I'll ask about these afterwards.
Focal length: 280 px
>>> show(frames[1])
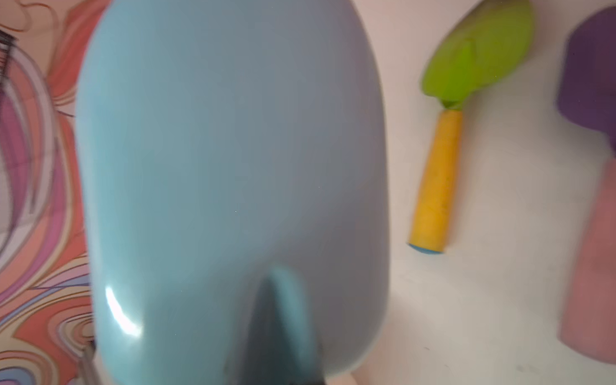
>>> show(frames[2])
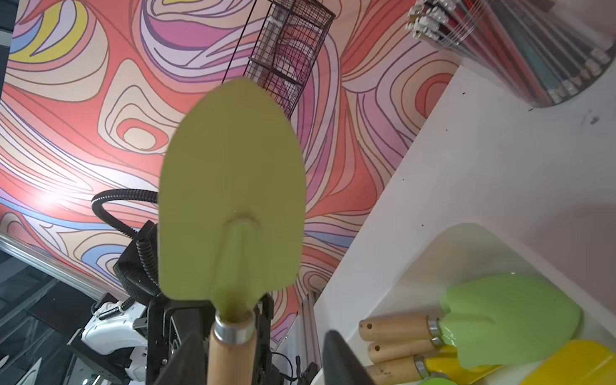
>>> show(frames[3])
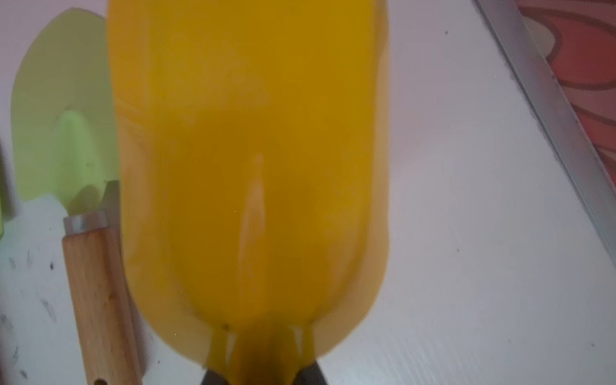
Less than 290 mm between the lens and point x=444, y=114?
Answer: yes
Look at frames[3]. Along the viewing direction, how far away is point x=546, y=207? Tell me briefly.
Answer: Approximately 171 mm.
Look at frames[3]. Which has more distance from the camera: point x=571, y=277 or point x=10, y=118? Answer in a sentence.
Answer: I think point x=571, y=277.
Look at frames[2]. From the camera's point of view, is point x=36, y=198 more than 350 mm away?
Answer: yes
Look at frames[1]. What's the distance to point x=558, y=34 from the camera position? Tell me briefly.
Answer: Maybe 236 mm.
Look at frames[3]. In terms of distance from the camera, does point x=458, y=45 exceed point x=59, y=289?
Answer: yes
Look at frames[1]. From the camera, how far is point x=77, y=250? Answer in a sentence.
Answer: I'd estimate 535 mm.
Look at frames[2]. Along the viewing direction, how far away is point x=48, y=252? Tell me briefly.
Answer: 681 mm from the camera.
